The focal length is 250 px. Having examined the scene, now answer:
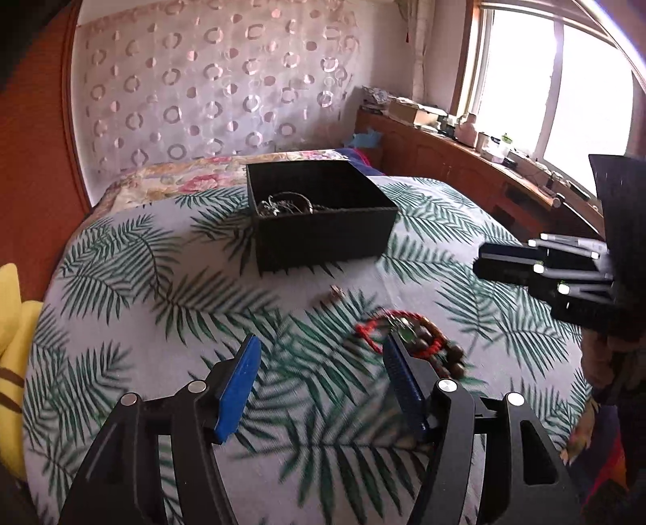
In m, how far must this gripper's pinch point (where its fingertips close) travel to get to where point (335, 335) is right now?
0.050

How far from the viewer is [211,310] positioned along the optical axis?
0.181 metres

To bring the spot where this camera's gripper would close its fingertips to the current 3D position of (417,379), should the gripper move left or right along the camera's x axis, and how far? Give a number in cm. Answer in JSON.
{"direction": "right", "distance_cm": 3.5}

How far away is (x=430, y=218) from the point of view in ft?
1.079

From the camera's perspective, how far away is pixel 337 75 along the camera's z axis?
1595mm

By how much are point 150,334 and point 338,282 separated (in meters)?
0.165

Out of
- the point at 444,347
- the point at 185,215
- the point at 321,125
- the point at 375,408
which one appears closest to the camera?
the point at 375,408

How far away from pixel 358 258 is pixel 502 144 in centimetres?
168.0

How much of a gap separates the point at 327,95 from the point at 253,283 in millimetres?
2141

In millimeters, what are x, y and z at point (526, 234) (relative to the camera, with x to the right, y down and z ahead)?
(1042, -209, 943)

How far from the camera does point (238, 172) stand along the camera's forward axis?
109.0 centimetres

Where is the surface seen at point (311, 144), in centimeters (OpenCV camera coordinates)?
(-9.9, -115.3, 198.5)

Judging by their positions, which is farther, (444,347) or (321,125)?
(321,125)

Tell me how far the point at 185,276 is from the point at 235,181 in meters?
0.948

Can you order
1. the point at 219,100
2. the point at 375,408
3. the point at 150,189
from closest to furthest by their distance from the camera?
1. the point at 375,408
2. the point at 150,189
3. the point at 219,100

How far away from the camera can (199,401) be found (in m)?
0.064

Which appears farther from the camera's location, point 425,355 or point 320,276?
point 320,276

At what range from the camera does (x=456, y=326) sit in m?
0.194

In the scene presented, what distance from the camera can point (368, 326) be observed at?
0.600 ft

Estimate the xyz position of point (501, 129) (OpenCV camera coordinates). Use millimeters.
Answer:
(1279, -1041, 1202)

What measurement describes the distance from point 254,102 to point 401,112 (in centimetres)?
113.7

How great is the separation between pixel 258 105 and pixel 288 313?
202.7cm

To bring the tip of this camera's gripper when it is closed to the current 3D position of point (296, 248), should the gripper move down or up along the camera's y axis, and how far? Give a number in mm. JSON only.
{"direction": "up", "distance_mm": 57}

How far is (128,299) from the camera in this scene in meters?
0.174

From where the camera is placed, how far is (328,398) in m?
0.143

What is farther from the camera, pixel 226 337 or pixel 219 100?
pixel 219 100

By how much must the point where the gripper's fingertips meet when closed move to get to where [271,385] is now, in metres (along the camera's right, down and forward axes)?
(-0.032, 0.036, 0.015)
